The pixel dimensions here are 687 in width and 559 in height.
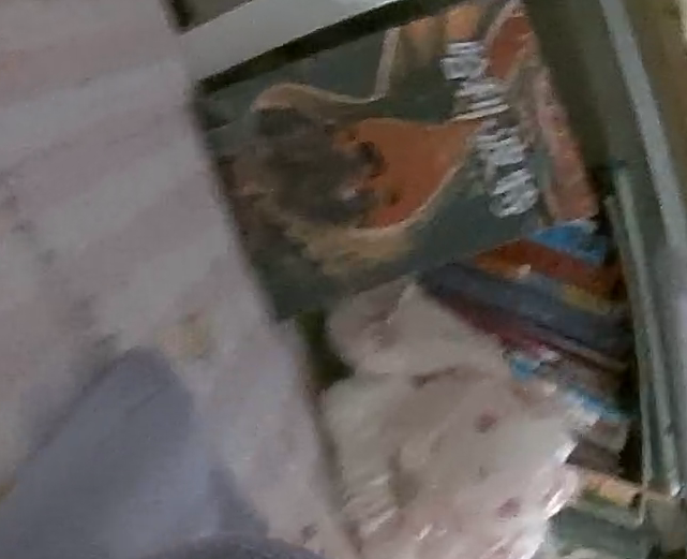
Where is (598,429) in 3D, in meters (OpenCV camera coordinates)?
(0.233, 0.132, 0.697)

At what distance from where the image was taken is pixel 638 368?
61.5 cm

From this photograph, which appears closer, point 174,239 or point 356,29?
point 174,239

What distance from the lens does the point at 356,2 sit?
512 mm

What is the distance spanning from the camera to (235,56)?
525 millimetres

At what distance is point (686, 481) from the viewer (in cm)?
58.5

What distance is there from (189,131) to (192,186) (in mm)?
44

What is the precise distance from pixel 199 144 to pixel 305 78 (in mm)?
80

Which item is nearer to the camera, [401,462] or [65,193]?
[65,193]

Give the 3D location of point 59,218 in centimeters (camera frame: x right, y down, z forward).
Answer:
(-12.3, -3.0, 33.6)

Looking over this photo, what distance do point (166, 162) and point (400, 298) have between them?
0.20 meters

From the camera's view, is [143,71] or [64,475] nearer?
[64,475]

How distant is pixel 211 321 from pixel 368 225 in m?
0.13

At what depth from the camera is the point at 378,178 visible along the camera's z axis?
0.52 meters

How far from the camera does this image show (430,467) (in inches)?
21.10

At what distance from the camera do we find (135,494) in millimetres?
298

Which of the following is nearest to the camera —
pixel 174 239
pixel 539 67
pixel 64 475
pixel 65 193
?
pixel 64 475

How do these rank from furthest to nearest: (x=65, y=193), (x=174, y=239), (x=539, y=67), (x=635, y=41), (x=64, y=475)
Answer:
1. (x=635, y=41)
2. (x=539, y=67)
3. (x=174, y=239)
4. (x=65, y=193)
5. (x=64, y=475)

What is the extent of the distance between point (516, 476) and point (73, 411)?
1.088ft

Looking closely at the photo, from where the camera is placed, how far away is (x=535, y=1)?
0.74 m

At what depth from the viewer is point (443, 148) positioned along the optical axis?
51.7cm

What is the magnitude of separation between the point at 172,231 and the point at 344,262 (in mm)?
127

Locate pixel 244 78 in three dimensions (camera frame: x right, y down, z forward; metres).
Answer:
(-0.066, -0.137, 0.530)
